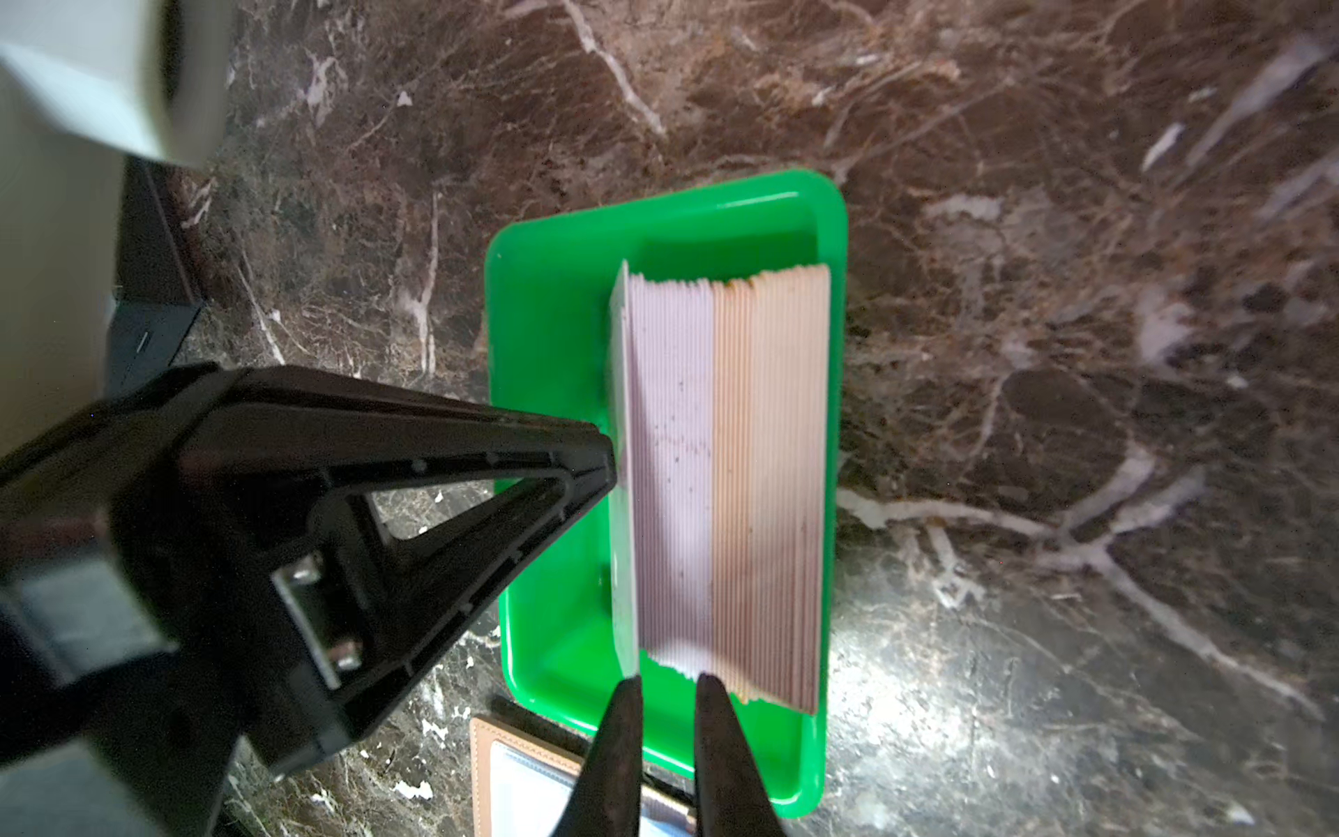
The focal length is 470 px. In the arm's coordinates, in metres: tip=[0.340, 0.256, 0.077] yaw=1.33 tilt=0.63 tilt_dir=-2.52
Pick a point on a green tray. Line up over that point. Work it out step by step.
Green tray: at (769, 222)
Spot straight below the gripper: (691, 666)
Gap right in the picture ≈ 0.015 m
Gap up in the picture ≈ 0.091 m
Picture right, in the arm's axes = (cos(yaw), sin(yaw)) = (cos(1.33), sin(1.33)) = (0.238, 0.971)
Picture up, in the arm's axes = (-sin(yaw), cos(yaw)) = (-0.971, 0.238)
Move = gap right · picture right + gap up · picture up = 0.015 · (0.238, 0.971) + 0.091 · (-0.971, 0.238) = (-0.085, 0.036) m
Target = tip + move = (0.340, 0.256) + (-0.085, 0.036) = (0.255, 0.292) m
Distance to move = √((-0.085)² + 0.036²) = 0.092 m
Lined up before the move (within 0.02 m)? 0.092 ≥ 0.02, so no
